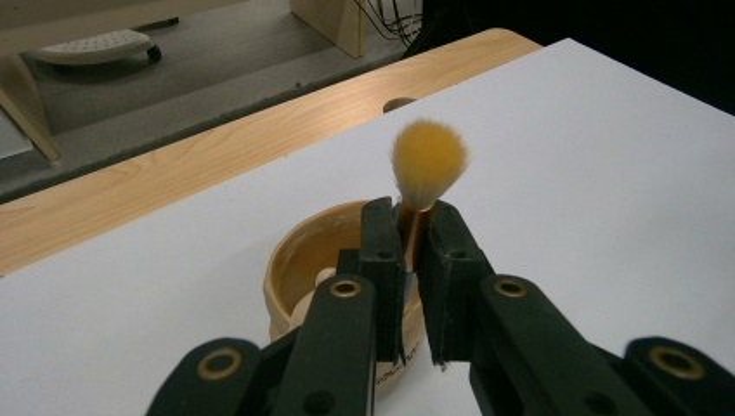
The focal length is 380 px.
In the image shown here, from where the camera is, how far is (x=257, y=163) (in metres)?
0.337

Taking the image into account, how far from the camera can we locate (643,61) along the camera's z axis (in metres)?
0.906

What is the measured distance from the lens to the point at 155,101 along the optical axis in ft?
4.491

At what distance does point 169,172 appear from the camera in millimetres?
326

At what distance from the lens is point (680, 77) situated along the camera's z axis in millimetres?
861

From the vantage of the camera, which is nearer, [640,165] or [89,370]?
[89,370]

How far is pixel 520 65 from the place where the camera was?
425mm

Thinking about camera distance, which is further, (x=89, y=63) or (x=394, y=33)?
(x=394, y=33)

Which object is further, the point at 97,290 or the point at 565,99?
the point at 565,99

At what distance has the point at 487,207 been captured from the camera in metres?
0.286

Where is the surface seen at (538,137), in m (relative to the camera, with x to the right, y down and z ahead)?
(0.155, -0.064, 0.342)

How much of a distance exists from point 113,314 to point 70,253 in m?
0.062

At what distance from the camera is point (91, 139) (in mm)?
1235

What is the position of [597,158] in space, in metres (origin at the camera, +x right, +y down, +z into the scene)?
(0.199, -0.043, 0.325)

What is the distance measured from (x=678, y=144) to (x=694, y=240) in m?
0.117

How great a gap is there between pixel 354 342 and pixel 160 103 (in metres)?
1.562

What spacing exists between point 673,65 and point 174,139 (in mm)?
1406
